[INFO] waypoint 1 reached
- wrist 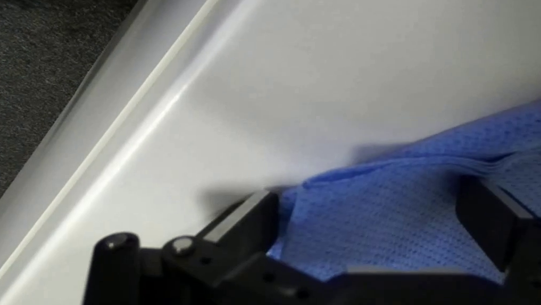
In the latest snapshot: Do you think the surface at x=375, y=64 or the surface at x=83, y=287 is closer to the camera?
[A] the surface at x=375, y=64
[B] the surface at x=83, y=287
A
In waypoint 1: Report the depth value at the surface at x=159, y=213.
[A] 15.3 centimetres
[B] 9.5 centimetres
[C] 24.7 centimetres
A
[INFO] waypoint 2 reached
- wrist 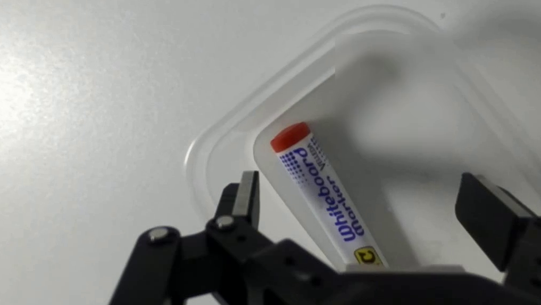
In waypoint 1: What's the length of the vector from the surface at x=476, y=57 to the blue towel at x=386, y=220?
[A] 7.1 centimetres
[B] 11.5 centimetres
A
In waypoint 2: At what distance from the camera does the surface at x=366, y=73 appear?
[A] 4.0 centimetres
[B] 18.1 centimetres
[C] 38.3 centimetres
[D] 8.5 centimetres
B
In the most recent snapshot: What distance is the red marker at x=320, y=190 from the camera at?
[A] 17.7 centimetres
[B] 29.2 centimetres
A
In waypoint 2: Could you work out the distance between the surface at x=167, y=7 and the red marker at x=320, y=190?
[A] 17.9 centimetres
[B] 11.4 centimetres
B
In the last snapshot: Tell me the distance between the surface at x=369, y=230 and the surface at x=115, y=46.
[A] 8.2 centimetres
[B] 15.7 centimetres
B
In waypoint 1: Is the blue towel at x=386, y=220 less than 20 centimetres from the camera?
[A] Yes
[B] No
A
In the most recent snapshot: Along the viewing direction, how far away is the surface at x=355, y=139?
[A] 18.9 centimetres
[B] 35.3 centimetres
A
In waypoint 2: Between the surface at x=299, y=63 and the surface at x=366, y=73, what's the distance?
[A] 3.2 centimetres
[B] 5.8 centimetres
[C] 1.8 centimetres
A
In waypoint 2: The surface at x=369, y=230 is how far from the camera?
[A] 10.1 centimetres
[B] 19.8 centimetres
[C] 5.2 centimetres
B
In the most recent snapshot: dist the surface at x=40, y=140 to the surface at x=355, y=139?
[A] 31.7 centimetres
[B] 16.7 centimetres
B
